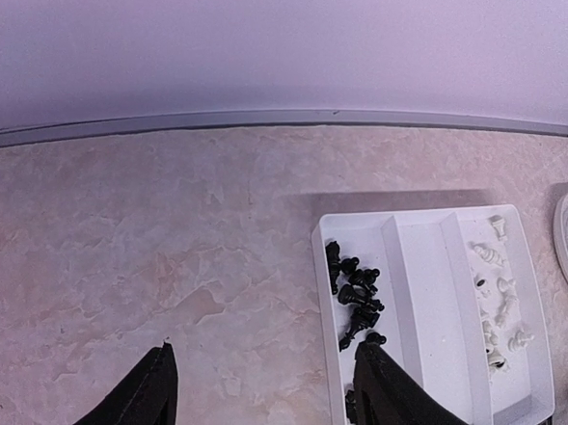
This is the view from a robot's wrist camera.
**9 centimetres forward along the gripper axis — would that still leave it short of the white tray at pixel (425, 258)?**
Yes

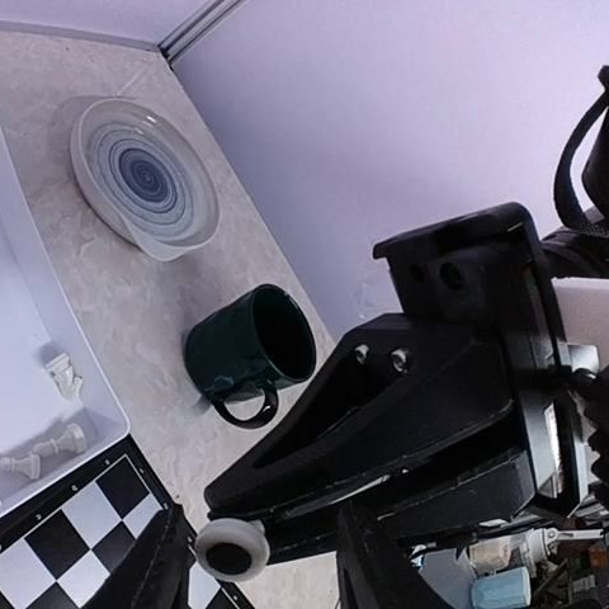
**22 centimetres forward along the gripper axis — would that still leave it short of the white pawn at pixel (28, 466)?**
No

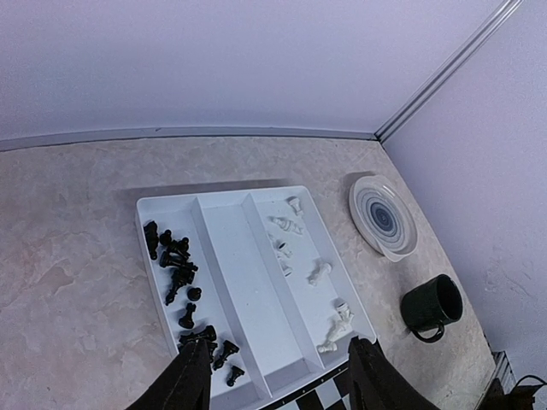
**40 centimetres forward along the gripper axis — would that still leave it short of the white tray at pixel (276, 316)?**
No

